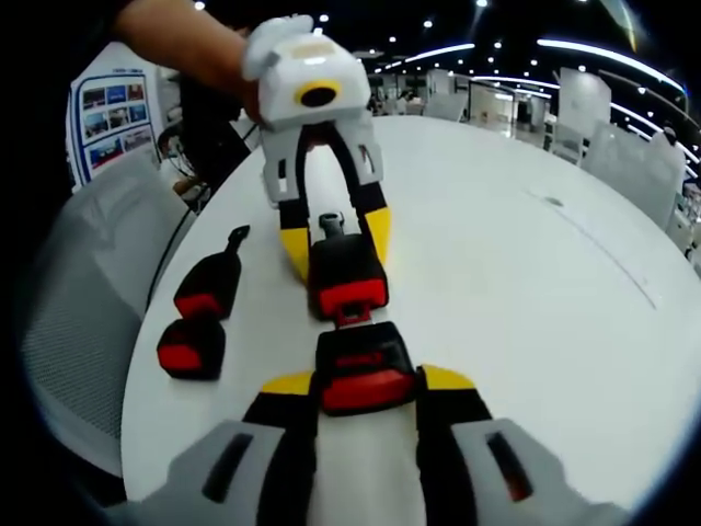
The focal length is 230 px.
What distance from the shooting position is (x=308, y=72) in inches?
3.77

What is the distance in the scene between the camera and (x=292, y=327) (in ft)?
0.517

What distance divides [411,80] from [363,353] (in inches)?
266.28

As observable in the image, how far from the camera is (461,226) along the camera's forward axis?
235 millimetres

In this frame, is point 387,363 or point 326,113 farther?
point 326,113

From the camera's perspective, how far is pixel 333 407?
9.8 centimetres

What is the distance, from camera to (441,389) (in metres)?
0.080

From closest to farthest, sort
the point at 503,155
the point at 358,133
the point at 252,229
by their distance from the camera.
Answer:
1. the point at 358,133
2. the point at 252,229
3. the point at 503,155

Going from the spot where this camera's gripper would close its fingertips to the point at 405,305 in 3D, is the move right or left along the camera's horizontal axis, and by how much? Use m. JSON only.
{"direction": "right", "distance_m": 0.030}

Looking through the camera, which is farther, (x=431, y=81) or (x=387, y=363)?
(x=431, y=81)

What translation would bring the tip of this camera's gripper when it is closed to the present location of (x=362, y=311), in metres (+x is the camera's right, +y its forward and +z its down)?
(-0.002, 0.024, -0.033)

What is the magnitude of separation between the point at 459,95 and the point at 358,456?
5.936ft

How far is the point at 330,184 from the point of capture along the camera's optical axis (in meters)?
0.362

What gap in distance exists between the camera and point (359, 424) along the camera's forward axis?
0.341 feet

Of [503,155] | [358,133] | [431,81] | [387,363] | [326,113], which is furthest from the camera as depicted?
[431,81]

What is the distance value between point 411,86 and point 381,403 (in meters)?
6.742

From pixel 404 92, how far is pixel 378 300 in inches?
260.31

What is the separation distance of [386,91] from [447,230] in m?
6.569

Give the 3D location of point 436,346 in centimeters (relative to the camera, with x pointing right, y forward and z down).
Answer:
(4.9, 13.6, 5.0)

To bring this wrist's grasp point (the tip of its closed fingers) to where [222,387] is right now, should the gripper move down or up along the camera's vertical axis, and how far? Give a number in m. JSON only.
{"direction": "down", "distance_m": 0.019}

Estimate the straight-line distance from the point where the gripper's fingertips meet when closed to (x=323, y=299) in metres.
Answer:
0.052

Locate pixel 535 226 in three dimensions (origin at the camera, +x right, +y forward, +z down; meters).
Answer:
(0.222, 0.227, -0.053)

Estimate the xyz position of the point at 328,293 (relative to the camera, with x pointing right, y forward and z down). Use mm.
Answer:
(-19, 142, 15)

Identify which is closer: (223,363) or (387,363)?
(387,363)

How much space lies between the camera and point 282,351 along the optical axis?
14.3 centimetres

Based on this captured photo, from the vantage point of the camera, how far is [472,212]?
25.7 centimetres

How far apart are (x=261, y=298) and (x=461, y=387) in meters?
0.163
